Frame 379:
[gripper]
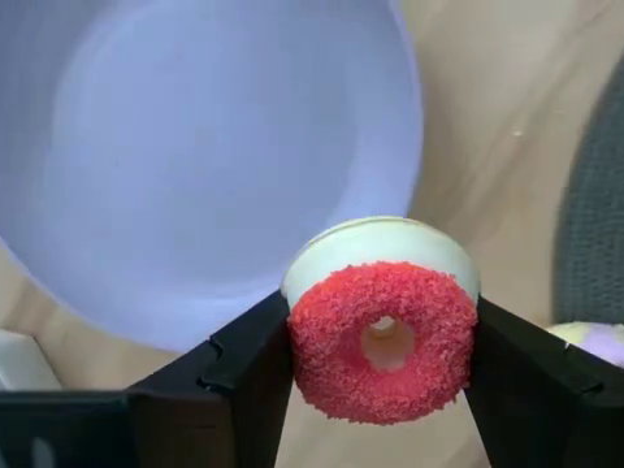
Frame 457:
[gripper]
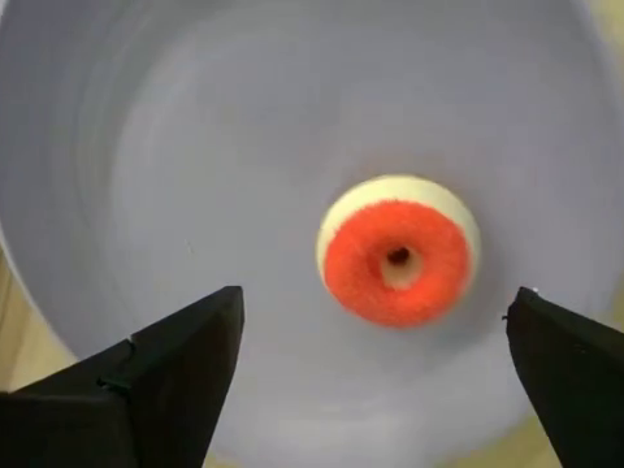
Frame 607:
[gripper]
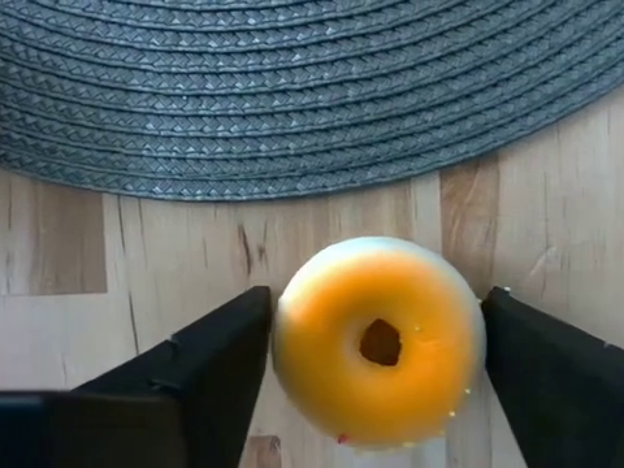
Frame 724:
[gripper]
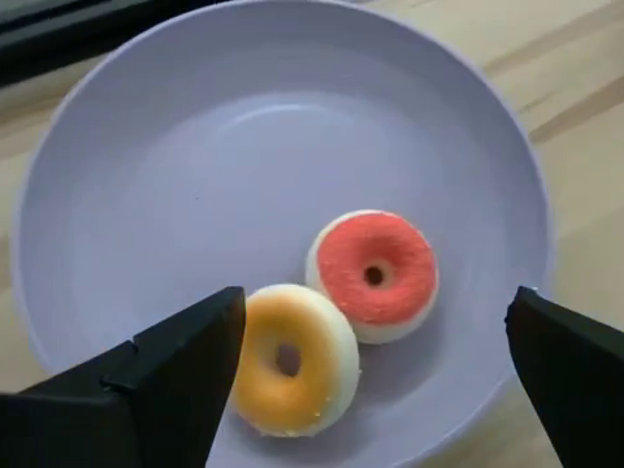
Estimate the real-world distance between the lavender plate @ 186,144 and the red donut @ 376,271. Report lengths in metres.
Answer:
I get 0.100 metres.
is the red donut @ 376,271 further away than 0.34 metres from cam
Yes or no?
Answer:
No.
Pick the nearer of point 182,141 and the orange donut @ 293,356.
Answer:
That's the orange donut @ 293,356.
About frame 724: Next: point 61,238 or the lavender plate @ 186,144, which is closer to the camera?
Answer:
Point 61,238, it seems.
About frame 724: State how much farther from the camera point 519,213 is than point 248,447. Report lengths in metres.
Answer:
0.026 metres more distance.
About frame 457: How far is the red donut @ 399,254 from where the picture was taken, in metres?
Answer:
Looks like 0.122 metres.
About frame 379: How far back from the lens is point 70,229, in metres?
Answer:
About 0.200 metres from the camera.
